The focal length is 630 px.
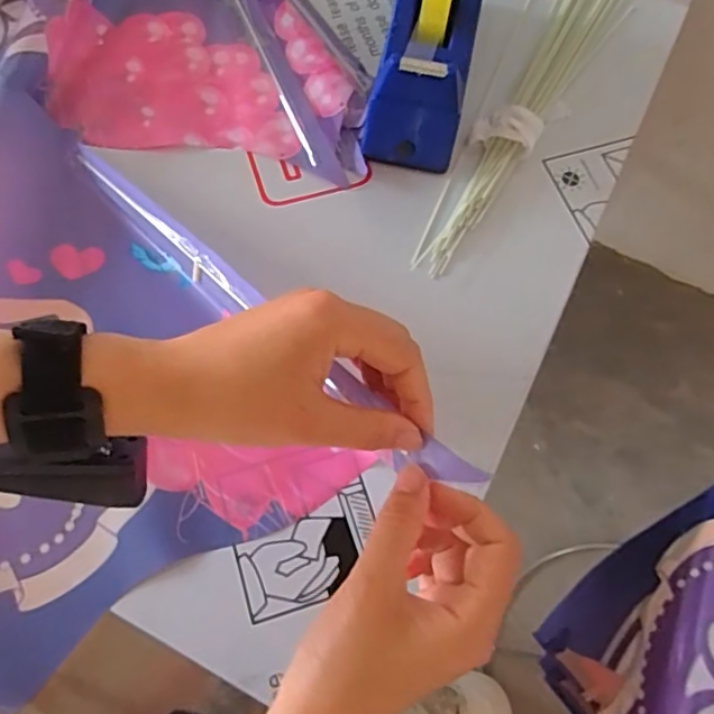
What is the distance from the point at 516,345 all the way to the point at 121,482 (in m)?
0.291

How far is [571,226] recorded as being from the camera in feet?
1.637

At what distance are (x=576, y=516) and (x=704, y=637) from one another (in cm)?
46.1

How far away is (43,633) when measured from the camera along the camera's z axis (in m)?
0.368

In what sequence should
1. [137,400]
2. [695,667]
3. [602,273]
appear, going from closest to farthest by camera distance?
[137,400]
[695,667]
[602,273]

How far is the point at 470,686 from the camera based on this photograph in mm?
763

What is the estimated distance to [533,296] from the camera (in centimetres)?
47.4

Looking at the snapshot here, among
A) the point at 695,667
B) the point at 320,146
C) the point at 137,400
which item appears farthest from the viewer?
the point at 320,146

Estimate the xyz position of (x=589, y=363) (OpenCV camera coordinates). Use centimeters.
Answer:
(34.6, 0.8, 96.9)

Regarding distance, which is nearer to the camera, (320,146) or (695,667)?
(695,667)

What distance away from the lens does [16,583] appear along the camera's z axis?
1.236 feet

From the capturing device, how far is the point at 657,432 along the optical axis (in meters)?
0.964

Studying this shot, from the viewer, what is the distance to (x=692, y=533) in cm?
47.7

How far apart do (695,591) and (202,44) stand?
57.9 centimetres

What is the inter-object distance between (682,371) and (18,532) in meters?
0.933

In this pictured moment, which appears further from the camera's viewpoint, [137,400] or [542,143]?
[542,143]

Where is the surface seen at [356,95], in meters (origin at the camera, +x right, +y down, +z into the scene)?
(-0.001, -0.216, 0.517)

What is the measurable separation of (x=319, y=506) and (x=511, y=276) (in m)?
0.221

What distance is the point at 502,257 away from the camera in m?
0.484

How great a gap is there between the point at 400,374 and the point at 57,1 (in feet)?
1.536

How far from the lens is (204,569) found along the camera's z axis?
1.277 feet

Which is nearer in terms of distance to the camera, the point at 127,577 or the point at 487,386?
the point at 127,577

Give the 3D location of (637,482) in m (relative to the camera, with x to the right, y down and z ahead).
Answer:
(0.400, 0.179, 0.938)
